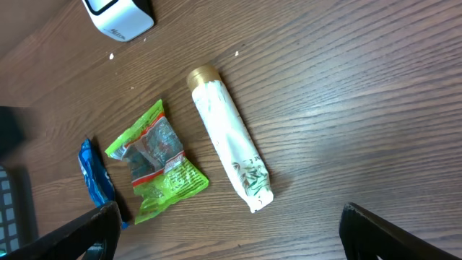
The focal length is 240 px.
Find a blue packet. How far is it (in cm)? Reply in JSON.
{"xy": [99, 186], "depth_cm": 44.2}
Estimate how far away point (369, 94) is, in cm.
27.2
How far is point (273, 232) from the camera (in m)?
0.327
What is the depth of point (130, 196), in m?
0.449
